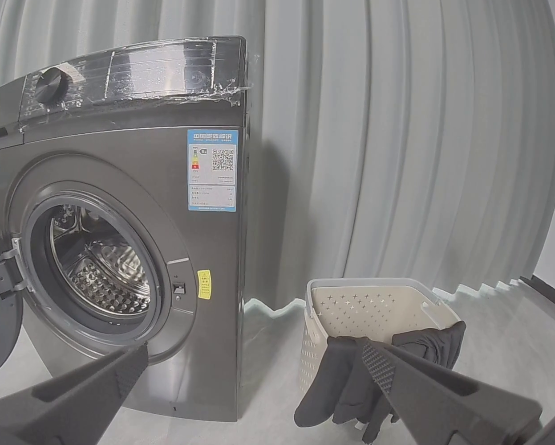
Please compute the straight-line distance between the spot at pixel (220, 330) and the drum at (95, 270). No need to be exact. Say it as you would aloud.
Five hundred seventeen millimetres.
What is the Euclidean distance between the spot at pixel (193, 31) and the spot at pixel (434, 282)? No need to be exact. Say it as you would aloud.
One thousand five hundred fifty-eight millimetres.
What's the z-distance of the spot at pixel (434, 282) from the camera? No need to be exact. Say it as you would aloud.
One thousand ninety millimetres.
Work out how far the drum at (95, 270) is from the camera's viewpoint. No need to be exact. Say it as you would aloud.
Five hundred eighty-seven millimetres.
